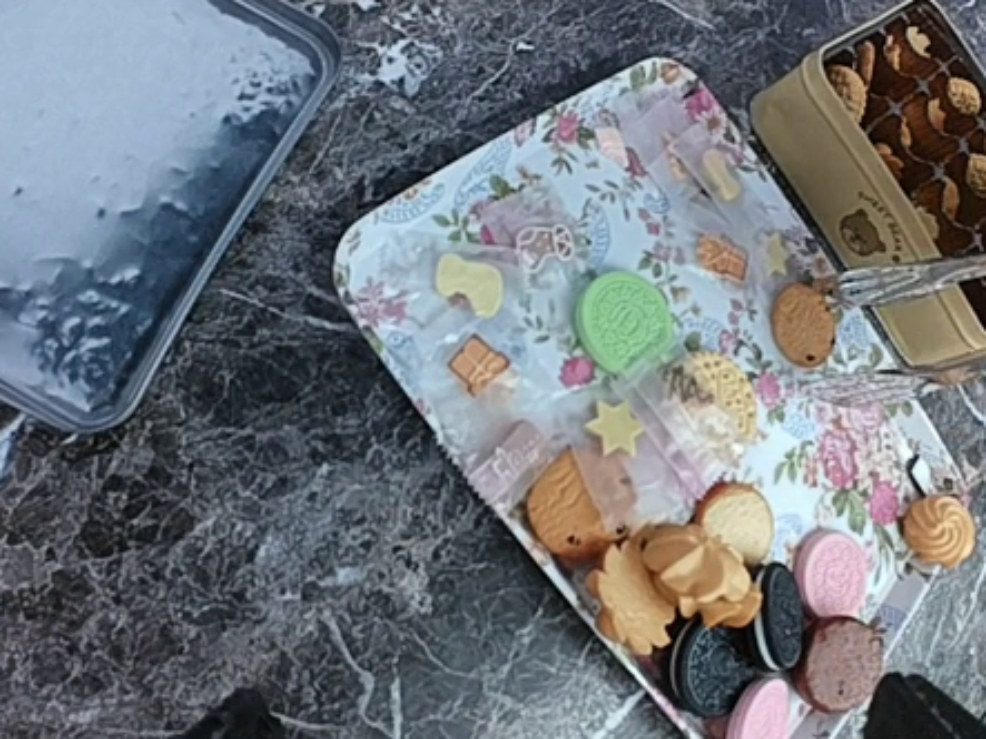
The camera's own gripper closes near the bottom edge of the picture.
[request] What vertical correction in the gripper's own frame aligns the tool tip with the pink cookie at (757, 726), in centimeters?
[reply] 17.4 centimeters down
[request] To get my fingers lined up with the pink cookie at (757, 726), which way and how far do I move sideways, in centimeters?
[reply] 7.6 centimeters right
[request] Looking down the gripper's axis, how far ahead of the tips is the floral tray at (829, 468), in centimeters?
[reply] 22.9 centimeters
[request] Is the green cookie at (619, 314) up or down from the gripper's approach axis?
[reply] down
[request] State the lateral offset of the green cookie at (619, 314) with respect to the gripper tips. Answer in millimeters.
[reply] 19 millimeters right
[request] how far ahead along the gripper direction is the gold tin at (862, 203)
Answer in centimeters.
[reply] 30.0 centimeters
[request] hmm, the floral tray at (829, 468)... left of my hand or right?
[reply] right
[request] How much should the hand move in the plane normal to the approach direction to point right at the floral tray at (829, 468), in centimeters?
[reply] 12.3 centimeters right and 11.6 centimeters down
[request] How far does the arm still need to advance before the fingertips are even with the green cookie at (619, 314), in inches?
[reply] 8.7 inches
